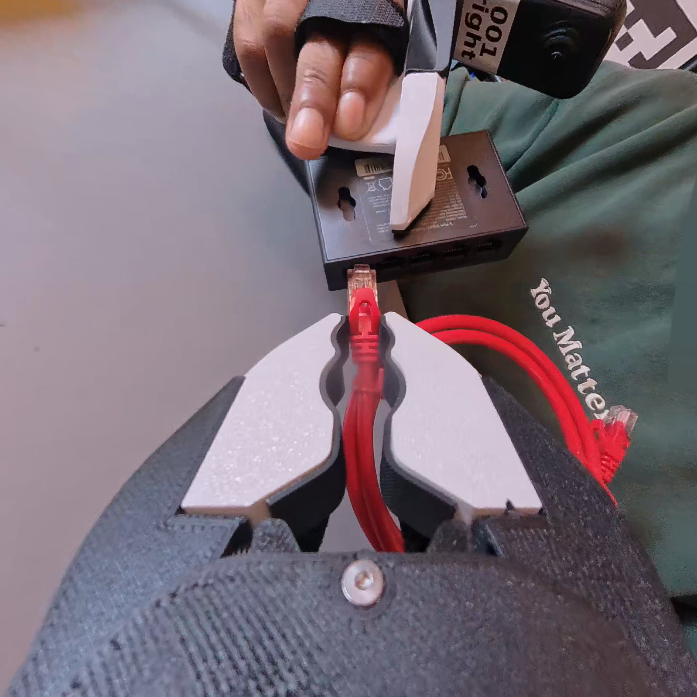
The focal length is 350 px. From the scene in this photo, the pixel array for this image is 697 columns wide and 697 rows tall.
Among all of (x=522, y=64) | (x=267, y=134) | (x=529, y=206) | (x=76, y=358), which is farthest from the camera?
(x=267, y=134)

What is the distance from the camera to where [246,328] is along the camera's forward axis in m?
0.219

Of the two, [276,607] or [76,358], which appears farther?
[76,358]

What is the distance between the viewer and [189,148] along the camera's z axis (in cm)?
25.7

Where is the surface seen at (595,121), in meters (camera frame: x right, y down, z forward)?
(0.204, -0.188, 0.276)

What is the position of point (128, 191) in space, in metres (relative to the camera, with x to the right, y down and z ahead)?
(-0.128, -0.093, 0.211)

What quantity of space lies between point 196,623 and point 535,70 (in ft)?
0.874

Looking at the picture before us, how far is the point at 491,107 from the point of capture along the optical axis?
0.334m

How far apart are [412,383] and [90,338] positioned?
0.503 ft

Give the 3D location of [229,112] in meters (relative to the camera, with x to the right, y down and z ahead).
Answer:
(-0.101, -0.204, 0.304)

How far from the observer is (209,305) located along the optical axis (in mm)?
210

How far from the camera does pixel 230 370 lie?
0.660ft

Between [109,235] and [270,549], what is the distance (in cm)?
19.9

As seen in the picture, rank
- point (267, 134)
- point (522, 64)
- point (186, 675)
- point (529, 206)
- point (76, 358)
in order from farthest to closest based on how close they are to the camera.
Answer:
point (267, 134), point (529, 206), point (522, 64), point (76, 358), point (186, 675)

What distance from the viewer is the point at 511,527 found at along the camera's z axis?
6.0 cm

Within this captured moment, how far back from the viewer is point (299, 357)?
4.04 inches

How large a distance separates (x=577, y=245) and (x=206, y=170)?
292 mm

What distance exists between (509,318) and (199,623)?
29.7cm

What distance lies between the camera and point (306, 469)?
0.071m

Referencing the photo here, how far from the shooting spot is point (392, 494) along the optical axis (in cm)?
7.4

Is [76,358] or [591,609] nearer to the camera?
[591,609]

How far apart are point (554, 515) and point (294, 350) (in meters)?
0.074
